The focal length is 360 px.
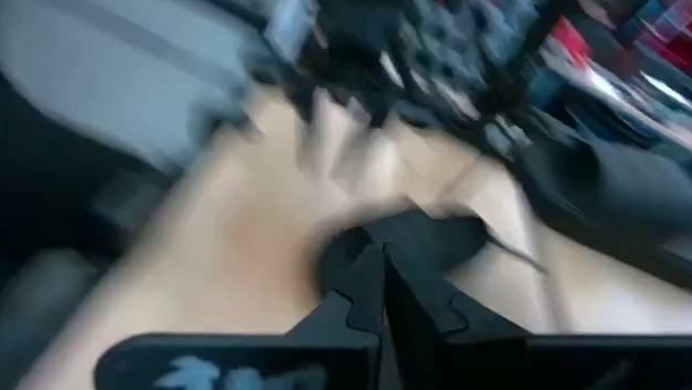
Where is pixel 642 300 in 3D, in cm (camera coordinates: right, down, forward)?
(47.2, 16.8, 56.4)

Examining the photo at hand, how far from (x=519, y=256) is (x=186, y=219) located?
1.395 ft

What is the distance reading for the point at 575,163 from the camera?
1.007 ft

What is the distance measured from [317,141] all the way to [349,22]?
0.695ft

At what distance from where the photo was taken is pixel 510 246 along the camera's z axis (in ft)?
1.64

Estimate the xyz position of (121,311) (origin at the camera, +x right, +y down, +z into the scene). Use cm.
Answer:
(-15.8, 8.2, 25.0)

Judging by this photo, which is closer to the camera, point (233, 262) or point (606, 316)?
point (233, 262)

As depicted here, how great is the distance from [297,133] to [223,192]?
141mm

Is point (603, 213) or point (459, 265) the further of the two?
point (459, 265)

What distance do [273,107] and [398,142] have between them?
0.19m

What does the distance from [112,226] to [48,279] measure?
0.06 metres

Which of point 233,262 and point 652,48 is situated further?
point 652,48

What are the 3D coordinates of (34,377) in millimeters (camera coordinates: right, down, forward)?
(-184, 108, 211)

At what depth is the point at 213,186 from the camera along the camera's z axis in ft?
1.15

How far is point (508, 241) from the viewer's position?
505mm

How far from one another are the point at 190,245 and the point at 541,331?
40.0 cm

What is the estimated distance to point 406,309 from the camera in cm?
7.7

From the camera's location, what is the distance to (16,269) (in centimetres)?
24.5

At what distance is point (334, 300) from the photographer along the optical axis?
0.225ft

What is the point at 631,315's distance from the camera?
523 millimetres

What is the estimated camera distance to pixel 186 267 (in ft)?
0.95

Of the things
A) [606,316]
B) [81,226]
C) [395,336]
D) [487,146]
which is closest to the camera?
[395,336]

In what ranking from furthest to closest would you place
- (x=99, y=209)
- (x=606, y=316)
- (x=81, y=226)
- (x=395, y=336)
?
(x=606, y=316), (x=81, y=226), (x=99, y=209), (x=395, y=336)
